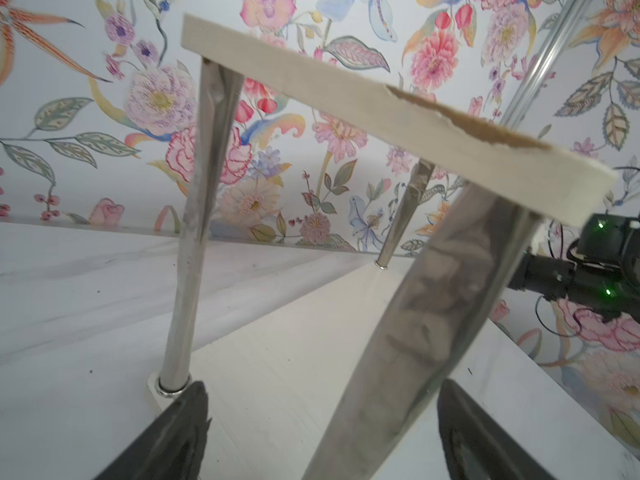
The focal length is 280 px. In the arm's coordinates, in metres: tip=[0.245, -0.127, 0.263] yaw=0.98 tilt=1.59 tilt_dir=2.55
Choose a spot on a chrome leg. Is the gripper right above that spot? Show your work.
Chrome leg: pixel (222, 82)
Spot straight below the gripper: below the picture
Error right in the picture ~ -0.084 m
Error up in the picture ~ 0.125 m
Picture right, in the arm's axes = (cos(yaw), sin(yaw)) = (cos(0.98), sin(0.98)) = (0.557, 0.830)
Picture up, in the arm's axes = (-sin(yaw), cos(yaw)) = (-0.830, 0.557)
Move = error right * picture right + error up * picture up = -0.084 * (0.557, 0.830) + 0.125 * (-0.830, 0.557) = (-0.151, 0.000) m
New position = tip + move = (0.245, -0.127) + (-0.151, 0.000) = (0.094, -0.127) m
Length of the move = sqrt((-0.151)**2 + 0.000**2) = 0.151 m
Lined up (within 0.02 m)? 0.151 >= 0.02, so no
